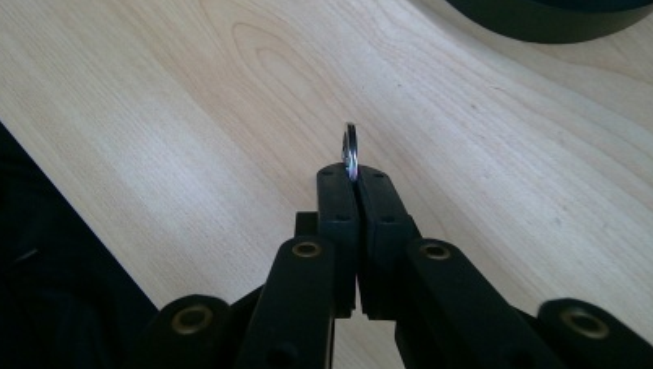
Compared with the surface at (325, 260), the surface at (231, 215) is farther from the lens by 4.7 inches.
Of the surface at (579, 23) and the surface at (345, 246), the one nearer the lens is the surface at (345, 246).
In this image, the depth of the surface at (15, 90) is roughly 8.1 inches.
From where the picture was taken, the surface at (286, 147) is about 7.6 inches away.
The camera sees the surface at (494, 210) at a depth of 7.1 inches.
The surface at (15, 90) and the surface at (579, 23) are 12.1 inches apart.
